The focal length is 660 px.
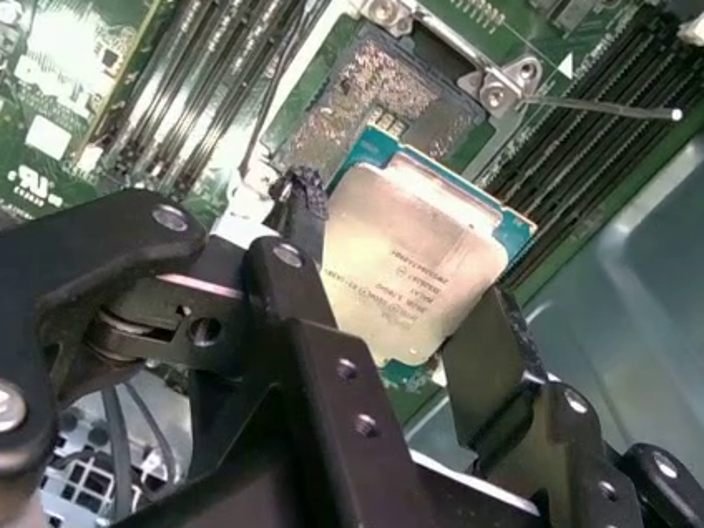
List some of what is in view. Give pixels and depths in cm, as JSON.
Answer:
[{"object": "cpu", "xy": [407, 259], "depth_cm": 15.2}, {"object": "bare socket", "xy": [374, 93], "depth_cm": 22.6}]

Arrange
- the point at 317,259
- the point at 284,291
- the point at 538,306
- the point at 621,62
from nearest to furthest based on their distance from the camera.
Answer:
the point at 284,291 → the point at 317,259 → the point at 621,62 → the point at 538,306

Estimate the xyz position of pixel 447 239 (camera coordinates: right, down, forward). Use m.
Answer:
(0.021, -0.005, 0.149)

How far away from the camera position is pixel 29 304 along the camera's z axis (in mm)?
76

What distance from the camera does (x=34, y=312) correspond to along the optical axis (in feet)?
0.250

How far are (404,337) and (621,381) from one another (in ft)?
0.275

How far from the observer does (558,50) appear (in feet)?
0.729

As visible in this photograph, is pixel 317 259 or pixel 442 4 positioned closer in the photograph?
pixel 317 259

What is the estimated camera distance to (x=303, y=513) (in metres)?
0.071

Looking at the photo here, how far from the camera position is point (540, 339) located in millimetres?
251

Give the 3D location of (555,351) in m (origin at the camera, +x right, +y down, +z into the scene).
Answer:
(0.074, 0.032, 0.239)

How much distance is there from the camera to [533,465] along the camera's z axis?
108mm

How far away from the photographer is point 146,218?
105mm

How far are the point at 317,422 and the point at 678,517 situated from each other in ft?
0.221

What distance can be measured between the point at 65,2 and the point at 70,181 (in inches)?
2.45

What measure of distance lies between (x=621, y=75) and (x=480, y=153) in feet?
0.171

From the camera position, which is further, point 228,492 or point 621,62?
point 621,62

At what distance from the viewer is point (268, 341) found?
0.096 m
